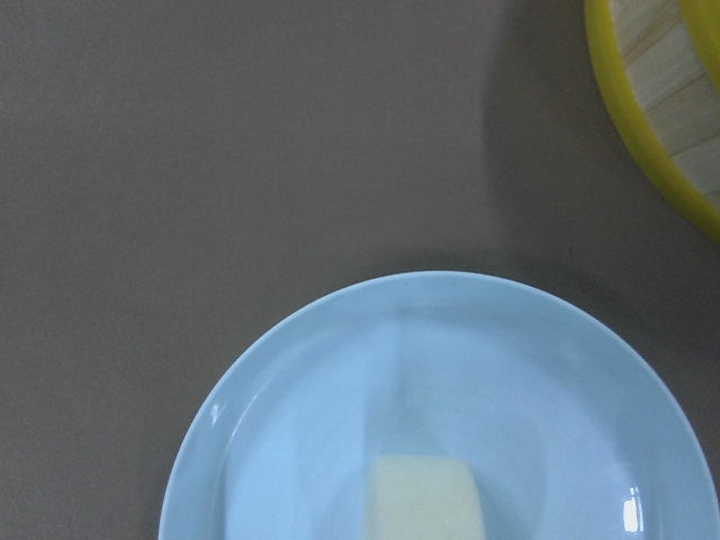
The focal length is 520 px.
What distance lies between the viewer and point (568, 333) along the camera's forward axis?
18.0cm

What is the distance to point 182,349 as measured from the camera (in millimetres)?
192

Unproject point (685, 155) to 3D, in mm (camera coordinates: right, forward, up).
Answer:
(110, 177, 40)

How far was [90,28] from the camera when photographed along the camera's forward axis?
0.200 m

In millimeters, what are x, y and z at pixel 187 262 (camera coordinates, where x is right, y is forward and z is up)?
(-64, 195, 4)

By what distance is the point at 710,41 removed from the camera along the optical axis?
14.8cm

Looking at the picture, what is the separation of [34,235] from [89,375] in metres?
0.056

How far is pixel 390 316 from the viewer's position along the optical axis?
7.32 inches

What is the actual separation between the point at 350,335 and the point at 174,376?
66 millimetres

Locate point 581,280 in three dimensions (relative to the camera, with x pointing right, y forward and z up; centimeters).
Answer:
(8.3, 19.6, -0.3)

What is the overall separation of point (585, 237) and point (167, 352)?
0.162m

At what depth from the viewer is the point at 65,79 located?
0.199 metres

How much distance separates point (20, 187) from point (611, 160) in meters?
0.224

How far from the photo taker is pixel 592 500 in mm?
185

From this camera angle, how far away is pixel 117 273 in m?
0.194

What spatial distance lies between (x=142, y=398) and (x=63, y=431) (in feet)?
0.101

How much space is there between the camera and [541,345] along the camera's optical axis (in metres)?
0.185

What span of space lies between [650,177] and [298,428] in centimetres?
16.0
